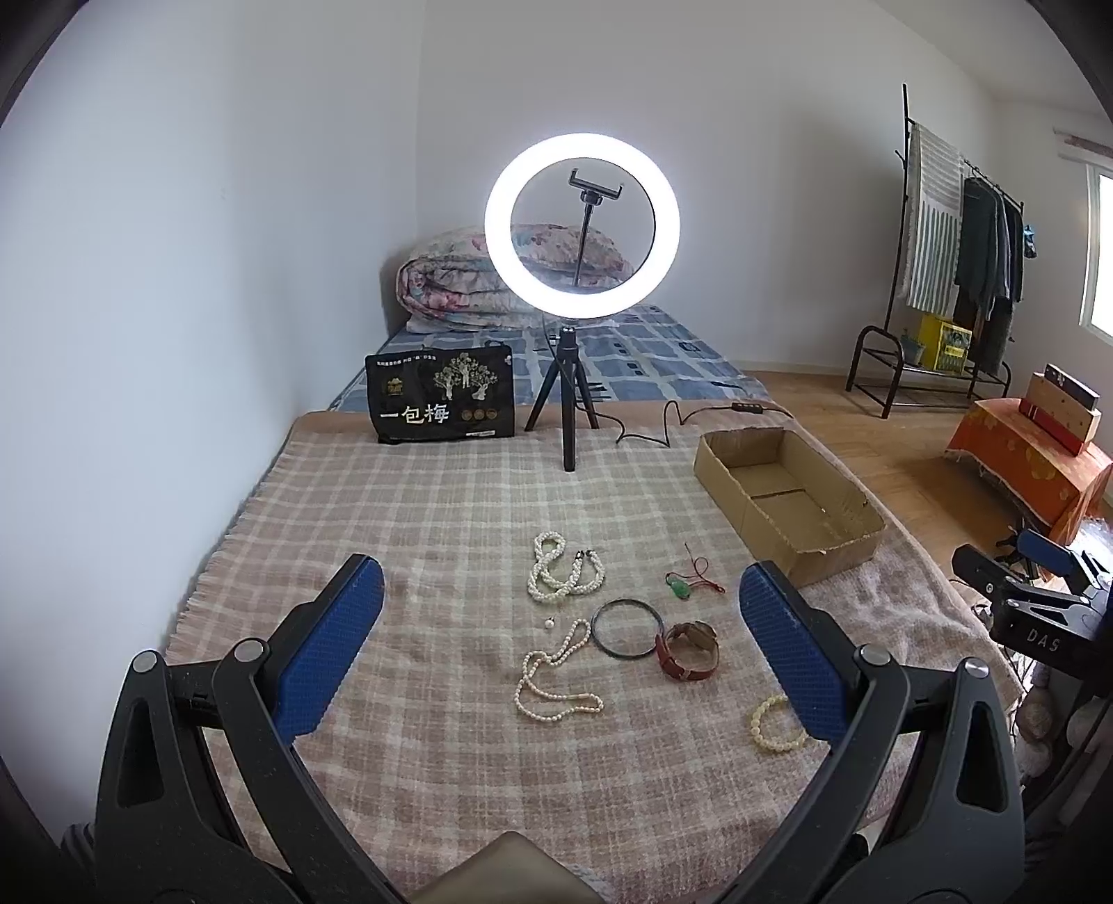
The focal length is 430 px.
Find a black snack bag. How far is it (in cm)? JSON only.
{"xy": [430, 393], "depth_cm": 65.2}
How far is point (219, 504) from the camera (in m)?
0.446
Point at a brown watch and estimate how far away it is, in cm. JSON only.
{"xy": [697, 632], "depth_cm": 35.9}
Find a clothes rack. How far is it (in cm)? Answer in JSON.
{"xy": [887, 356], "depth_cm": 170.0}
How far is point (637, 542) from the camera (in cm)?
48.7
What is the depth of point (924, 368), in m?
1.593
